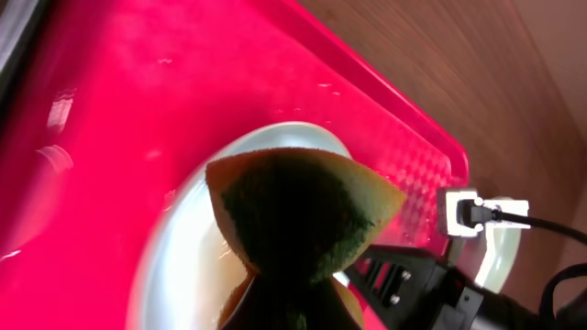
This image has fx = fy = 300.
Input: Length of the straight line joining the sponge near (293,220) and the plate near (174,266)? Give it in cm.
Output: My estimate is 14.5 centimetres.
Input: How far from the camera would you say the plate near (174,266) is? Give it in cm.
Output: Depth: 18.7 centimetres.
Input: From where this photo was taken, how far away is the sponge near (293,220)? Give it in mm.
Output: It's roughly 74 millimetres from the lens.
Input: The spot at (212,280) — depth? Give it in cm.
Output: 20.4 centimetres, roughly.
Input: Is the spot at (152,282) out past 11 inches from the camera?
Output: nope
